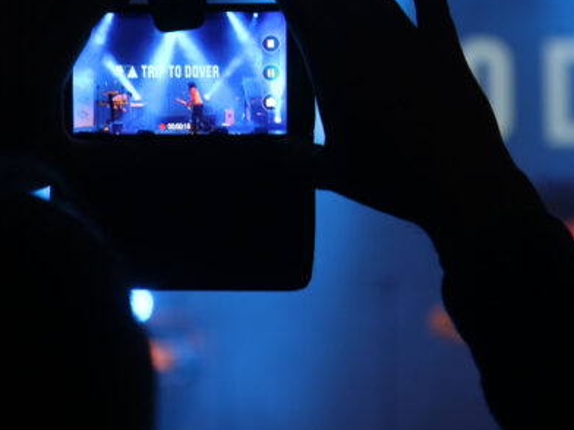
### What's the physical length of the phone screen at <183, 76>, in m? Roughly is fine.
The longest side of the phone screen at <183, 76> is approximately 0.12 m.

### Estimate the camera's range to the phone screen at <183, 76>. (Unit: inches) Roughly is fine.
The z-distance from the camera to the phone screen at <183, 76> is 25 in.

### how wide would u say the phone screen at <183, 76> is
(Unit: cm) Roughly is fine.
For the phone screen at <183, 76>, the width is 6 cm.

